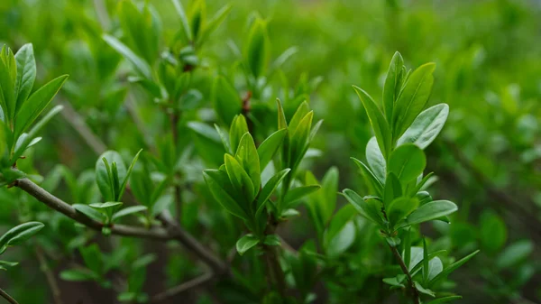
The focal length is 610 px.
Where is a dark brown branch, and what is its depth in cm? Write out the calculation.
Position in the image: (127, 229)
Edge pixels: (15, 184), (226, 265)
Apparent size = sqrt((226 - 15)^2 + (265 - 184)^2) = 226 px
Real size: about 12.7 cm
Depth = focal length * real size / apparent size = 610 * 12.7 / 226 = 34.3 cm
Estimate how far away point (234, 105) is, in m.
0.346
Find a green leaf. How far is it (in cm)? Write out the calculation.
Position in the image: (412, 98)
Edge pixels: (393, 136), (430, 63)
Apparent size = sqrt((430 - 393)^2 + (136 - 63)^2) = 82 px
Real size: about 3.7 cm
Depth = focal length * real size / apparent size = 610 * 3.7 / 82 = 27.5 cm
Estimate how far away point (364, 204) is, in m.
0.280
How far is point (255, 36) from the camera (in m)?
0.347
